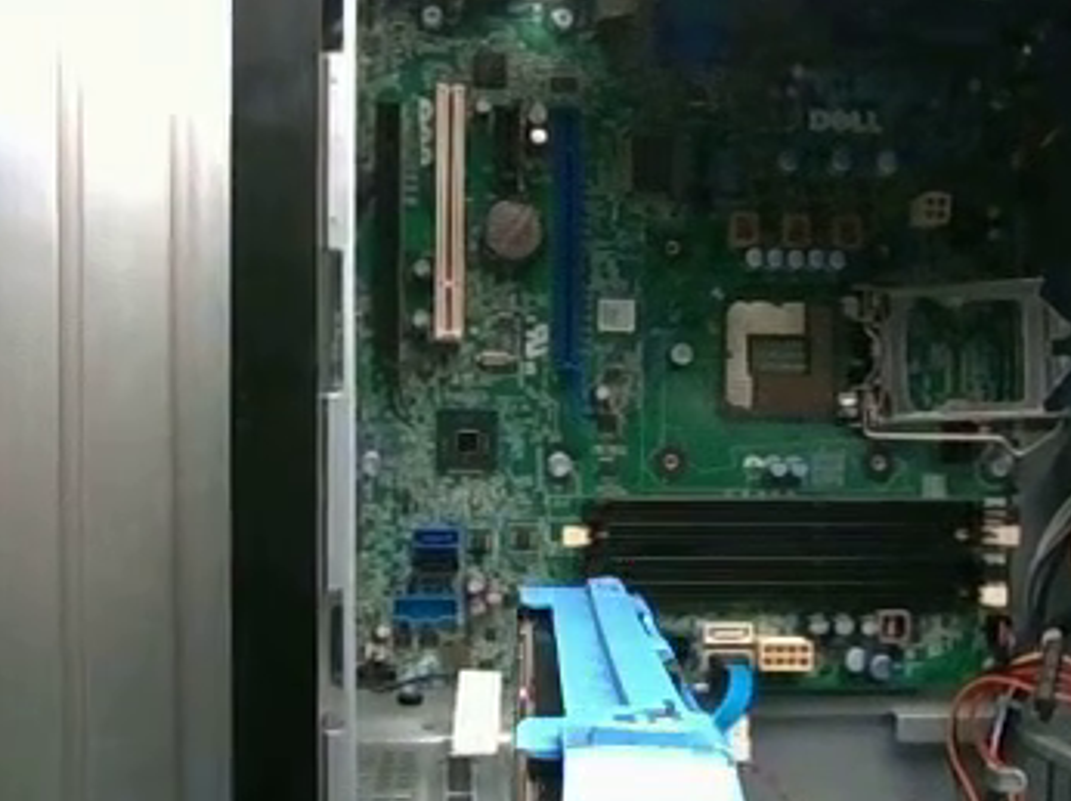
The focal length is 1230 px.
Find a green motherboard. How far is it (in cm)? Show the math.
Position in the image: (704, 335)
Edges: (699, 664), (707, 55)
Size in pixels = √((707 - 699)² + (664 - 55)²) = 609 px
Actual size ≈ 21.3 cm
Distance = focal length · actual size / size in pixels = 1230 · 21.3 / 609 = 43.0 cm
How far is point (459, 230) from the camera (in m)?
0.410
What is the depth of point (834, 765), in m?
0.451
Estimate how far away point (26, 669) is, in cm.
43.5
